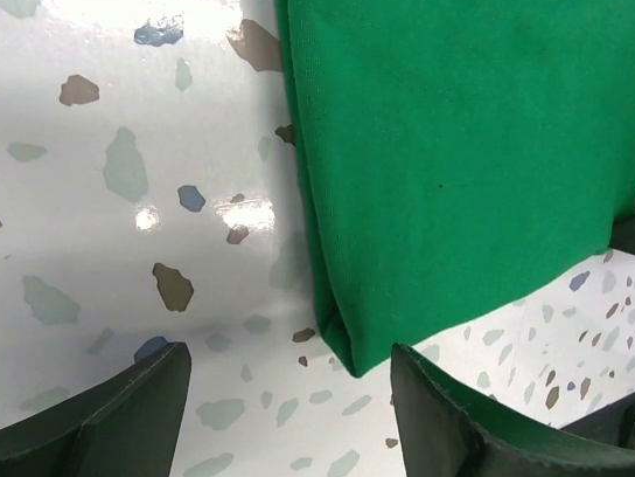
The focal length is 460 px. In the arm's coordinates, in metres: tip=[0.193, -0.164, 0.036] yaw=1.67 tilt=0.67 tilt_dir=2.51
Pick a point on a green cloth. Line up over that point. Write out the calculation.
Green cloth: at (475, 125)
Going straight down, the gripper lands at: (253, 315)
Gap right in the picture ≈ 0.086 m
Gap up in the picture ≈ 0.069 m
Picture right, in the arm's axes = (cos(yaw), sin(yaw)) = (cos(1.67), sin(1.67)) = (-0.099, 0.995)
Picture up, in the arm's axes = (-sin(yaw), cos(yaw)) = (-0.995, -0.099)
Move = gap right * picture right + gap up * picture up = 0.086 * (-0.099, 0.995) + 0.069 * (-0.995, -0.099) = (-0.077, 0.079) m
Target = tip + move = (0.193, -0.164) + (-0.077, 0.079) = (0.116, -0.085) m
Distance to move = sqrt((-0.077)^2 + 0.079^2) = 0.110 m
Already lined up (within 0.02 m)? 0.110 >= 0.02, so no
